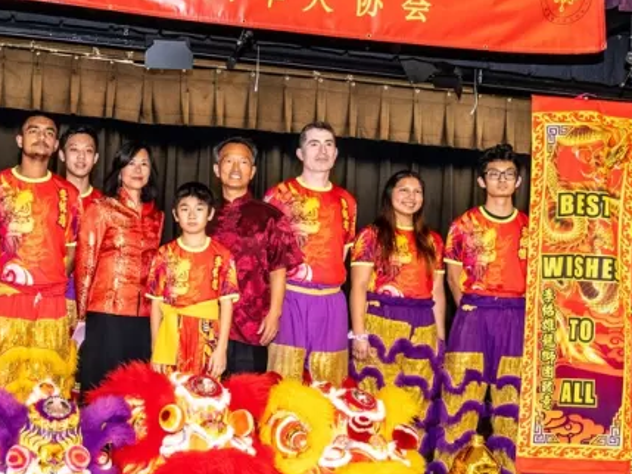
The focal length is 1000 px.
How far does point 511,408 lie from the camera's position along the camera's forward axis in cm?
477

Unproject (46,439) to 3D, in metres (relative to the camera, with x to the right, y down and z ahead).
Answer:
(-0.93, 0.70, 3.41)

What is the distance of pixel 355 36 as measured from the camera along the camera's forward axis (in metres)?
4.12

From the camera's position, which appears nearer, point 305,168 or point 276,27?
point 276,27

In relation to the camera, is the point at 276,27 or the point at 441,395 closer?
the point at 276,27

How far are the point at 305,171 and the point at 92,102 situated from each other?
2769 mm

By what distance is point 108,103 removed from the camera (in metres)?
7.04

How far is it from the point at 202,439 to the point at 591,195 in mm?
2142

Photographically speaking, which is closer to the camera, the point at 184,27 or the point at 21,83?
the point at 184,27

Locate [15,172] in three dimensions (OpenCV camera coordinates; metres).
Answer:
(-1.33, -0.28, 4.34)

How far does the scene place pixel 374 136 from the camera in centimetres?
773

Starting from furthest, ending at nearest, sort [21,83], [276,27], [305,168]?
[21,83]
[305,168]
[276,27]

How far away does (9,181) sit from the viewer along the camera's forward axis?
4.31m

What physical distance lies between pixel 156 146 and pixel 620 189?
4239 mm

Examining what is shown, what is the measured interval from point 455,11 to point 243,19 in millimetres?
914

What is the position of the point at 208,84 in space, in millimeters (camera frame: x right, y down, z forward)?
(-785, -1115, 7263)

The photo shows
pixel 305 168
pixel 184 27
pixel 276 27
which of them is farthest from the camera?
pixel 184 27

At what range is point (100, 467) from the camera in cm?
351

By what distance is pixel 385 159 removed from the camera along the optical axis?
8543mm

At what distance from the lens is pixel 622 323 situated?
4628 millimetres

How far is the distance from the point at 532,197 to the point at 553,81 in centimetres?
262

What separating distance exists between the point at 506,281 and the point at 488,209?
37 centimetres

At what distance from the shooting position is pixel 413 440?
3.95 m
